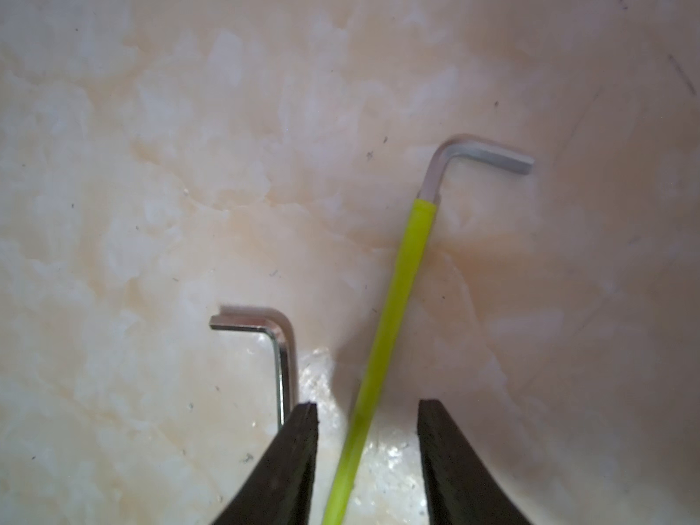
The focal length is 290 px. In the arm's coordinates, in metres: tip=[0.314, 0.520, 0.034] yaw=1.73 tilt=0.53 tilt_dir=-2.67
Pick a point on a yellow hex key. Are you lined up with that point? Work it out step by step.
Yellow hex key: pixel (399, 276)
Going straight down, the gripper lands at: (368, 412)
Gap right in the image ~ 0.011 m
Gap up in the image ~ 0.045 m
Image right, in the arm's axes = (cos(yaw), sin(yaw)) = (cos(1.73), sin(1.73)) = (-0.159, 0.987)
Image up, in the arm's axes = (-sin(yaw), cos(yaw)) = (-0.987, -0.159)
Move = gap right * image right + gap up * image up = 0.011 * (-0.159, 0.987) + 0.045 * (-0.987, -0.159) = (-0.046, 0.004) m
New position = tip + move = (0.314, 0.520) + (-0.046, 0.004) = (0.268, 0.524) m
Length of the move = sqrt((-0.046)**2 + 0.004**2) = 0.046 m
Lined up (within 0.02 m)? 0.046 >= 0.02, so no
